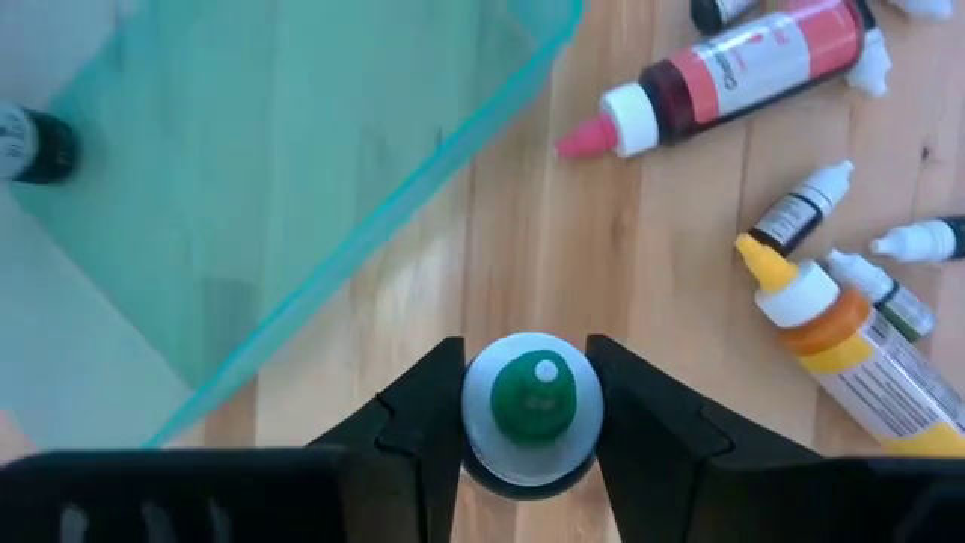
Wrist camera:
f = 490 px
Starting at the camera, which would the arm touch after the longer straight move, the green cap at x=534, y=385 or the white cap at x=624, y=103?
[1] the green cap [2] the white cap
2
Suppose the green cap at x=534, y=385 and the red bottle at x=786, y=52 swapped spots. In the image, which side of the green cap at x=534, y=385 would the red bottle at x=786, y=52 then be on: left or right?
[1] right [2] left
2
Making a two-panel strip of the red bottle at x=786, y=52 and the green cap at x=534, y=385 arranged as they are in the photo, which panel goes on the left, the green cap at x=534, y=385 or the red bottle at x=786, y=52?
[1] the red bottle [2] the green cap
2
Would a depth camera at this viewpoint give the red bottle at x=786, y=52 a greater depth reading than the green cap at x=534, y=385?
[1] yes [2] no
1
